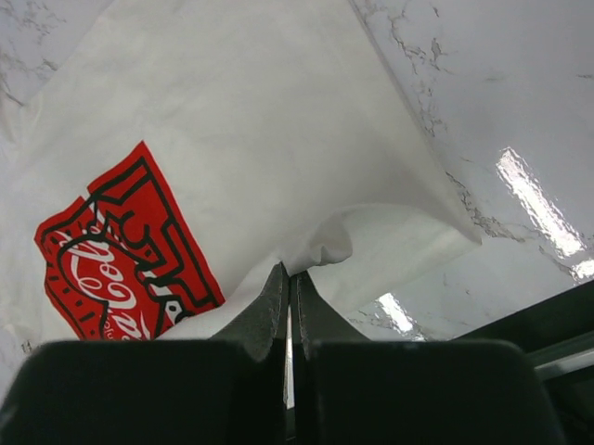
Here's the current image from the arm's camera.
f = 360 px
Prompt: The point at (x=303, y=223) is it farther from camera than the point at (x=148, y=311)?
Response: no

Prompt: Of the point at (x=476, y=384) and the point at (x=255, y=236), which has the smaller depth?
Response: point at (x=476, y=384)

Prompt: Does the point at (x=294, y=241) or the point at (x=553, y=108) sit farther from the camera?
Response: point at (x=294, y=241)

